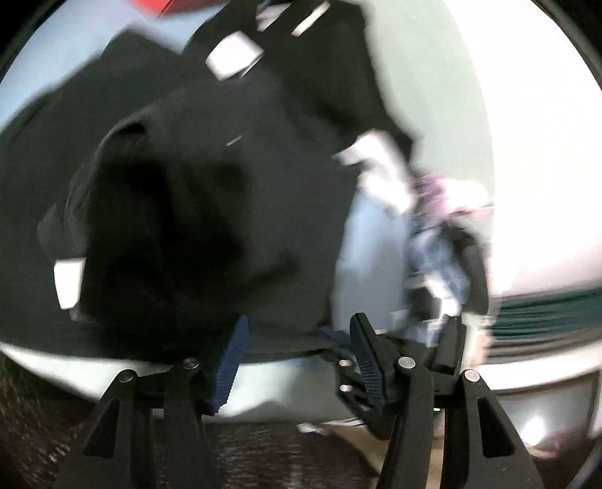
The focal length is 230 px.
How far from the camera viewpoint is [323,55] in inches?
8.45

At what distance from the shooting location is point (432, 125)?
50.2cm

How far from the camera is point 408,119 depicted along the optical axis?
20.05 inches

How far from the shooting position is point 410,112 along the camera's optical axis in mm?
490

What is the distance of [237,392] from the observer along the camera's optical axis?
180 mm

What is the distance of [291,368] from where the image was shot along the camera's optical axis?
22.1 centimetres

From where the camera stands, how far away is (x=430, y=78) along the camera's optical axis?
0.390 meters

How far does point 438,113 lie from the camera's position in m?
0.465

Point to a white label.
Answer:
(233, 60)

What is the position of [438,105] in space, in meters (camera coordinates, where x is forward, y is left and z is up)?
(0.447, -0.382, 0.400)

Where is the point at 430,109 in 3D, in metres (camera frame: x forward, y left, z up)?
(0.464, -0.362, 0.392)

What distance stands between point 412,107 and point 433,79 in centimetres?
10.8
